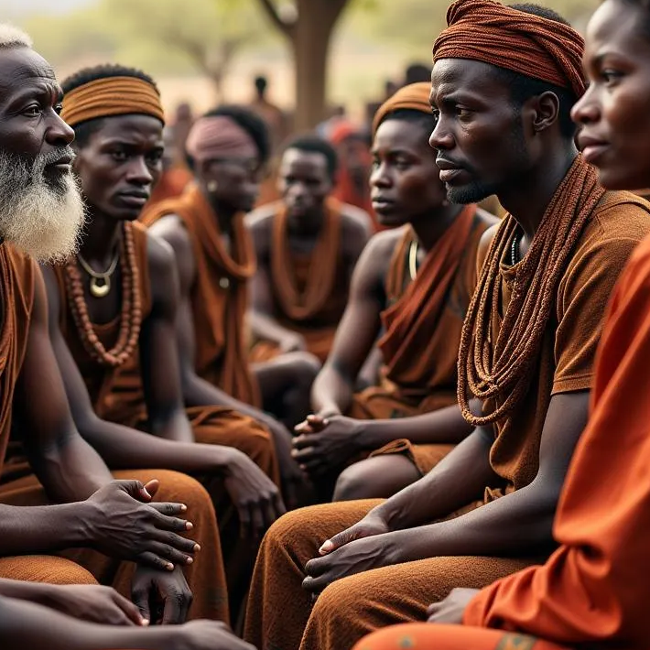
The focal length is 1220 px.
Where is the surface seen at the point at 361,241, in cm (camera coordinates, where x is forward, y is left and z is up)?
(803, -24, 55)

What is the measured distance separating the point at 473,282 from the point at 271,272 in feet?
10.3

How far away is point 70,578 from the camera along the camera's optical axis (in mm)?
3576

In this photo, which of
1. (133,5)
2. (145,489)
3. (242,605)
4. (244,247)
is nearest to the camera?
(145,489)

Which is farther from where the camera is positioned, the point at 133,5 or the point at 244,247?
the point at 133,5

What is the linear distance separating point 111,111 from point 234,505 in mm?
1826

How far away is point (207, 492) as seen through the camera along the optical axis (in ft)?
15.5

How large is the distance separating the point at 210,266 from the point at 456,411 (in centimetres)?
229

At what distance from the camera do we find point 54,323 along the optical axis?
454cm

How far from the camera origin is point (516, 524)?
3.48m

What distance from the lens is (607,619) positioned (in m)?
2.59

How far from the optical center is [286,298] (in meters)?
8.06

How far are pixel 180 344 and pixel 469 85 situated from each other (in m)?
2.58

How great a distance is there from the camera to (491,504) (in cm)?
354

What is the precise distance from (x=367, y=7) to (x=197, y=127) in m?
20.5

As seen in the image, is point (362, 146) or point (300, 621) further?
point (362, 146)

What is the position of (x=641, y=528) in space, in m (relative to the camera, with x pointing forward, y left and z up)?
(2.51, -0.64, -0.41)

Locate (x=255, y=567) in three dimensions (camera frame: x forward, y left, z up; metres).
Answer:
(4.09, 0.23, -0.80)

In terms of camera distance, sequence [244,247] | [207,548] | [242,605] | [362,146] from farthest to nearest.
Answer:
[362,146] → [244,247] → [242,605] → [207,548]

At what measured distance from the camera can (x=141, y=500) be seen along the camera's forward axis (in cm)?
380

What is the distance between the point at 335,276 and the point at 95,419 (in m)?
3.54

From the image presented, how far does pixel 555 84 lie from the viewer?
12.3 feet

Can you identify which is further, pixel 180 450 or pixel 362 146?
pixel 362 146
